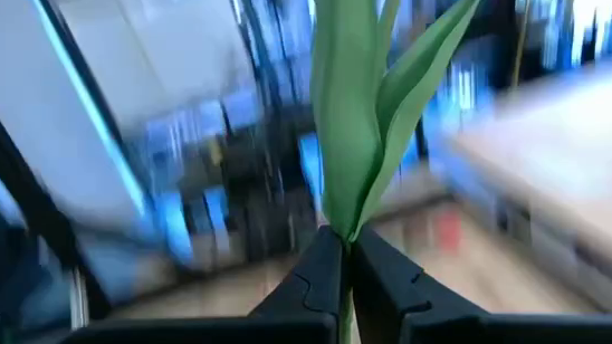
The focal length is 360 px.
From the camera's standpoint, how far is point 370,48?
9.2 centimetres

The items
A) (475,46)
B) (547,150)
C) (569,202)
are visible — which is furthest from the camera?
(475,46)

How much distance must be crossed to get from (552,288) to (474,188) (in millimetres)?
358

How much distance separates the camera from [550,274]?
0.515m

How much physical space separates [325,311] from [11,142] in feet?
2.275

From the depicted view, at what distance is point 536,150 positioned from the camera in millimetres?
898

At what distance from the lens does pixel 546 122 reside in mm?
1041

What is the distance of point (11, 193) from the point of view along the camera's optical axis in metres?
0.583

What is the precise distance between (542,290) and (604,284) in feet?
0.363

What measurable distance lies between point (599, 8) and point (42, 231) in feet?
10.397

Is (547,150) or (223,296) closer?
(223,296)

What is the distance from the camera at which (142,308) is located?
71.5 centimetres

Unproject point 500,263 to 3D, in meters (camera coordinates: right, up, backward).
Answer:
(0.314, -0.147, -0.570)

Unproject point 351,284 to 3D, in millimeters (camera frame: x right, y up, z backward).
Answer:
(12, -29, -92)

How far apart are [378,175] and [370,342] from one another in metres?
0.040

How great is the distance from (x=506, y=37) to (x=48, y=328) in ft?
8.463

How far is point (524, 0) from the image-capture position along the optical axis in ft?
7.056

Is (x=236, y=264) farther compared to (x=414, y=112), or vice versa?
(x=236, y=264)

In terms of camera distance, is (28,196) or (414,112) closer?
(414,112)

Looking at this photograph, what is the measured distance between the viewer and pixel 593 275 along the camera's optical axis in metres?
0.535

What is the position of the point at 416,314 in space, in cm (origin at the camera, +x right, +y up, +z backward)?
(1.8, -2.3, -5.8)

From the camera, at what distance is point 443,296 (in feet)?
0.209

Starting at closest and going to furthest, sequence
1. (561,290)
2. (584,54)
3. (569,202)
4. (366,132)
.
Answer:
(366,132), (561,290), (569,202), (584,54)
